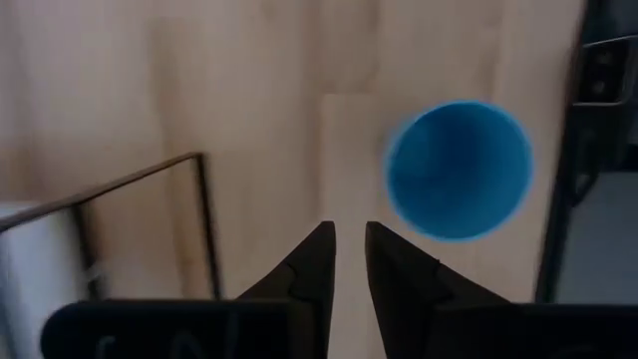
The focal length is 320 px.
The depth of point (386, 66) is two hundred sixty-seven millimetres.
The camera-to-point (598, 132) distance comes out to two hundred forty-four millimetres.
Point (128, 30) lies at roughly two hundred sixty-seven millimetres from the camera.
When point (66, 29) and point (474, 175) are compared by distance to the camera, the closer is point (474, 175).
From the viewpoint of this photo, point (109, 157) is two hundred ninety-two millimetres away.
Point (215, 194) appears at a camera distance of two hundred ninety-seven millimetres.
